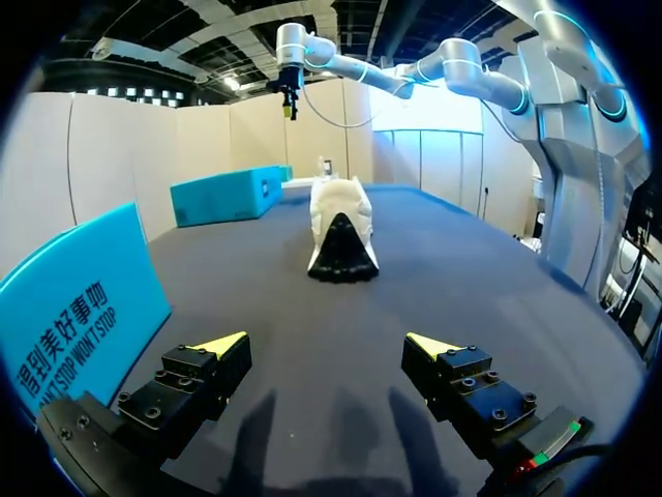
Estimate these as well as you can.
Taking depth into account, what's the distance between the shoe located at <340, 233> and pixel <234, 110> in cm? Roughly is fine. Don't use digits.
three hundred seven centimetres
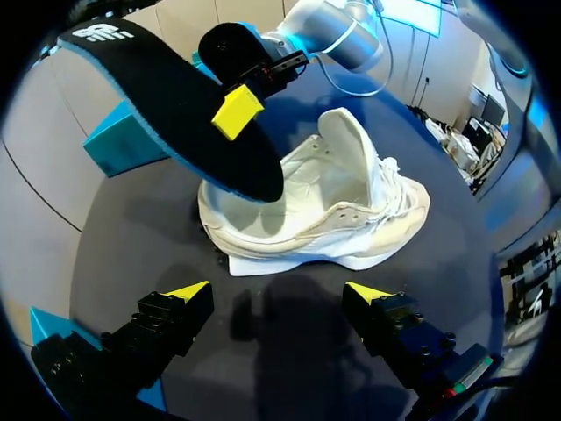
Taking depth into account, what's the distance between the insole located at <167, 105> and pixel <310, 236> in cm? Roughly is fine. Don't use digits.
thirteen centimetres
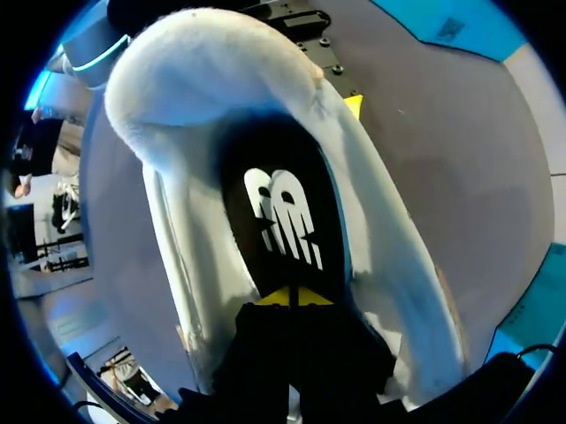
Taking depth into account, what's the distance between pixel <436, 226> and pixel <353, 92> in cm? Roughly is fine. Don't use digits.
twelve centimetres
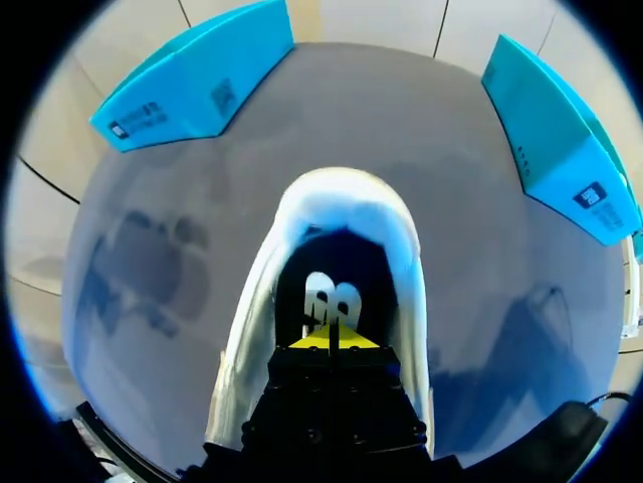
Taking depth into account, what's the distance between pixel <382, 208> and pixel <367, 144> in cm? Roughly is fine. Don't use digits.
seventeen centimetres
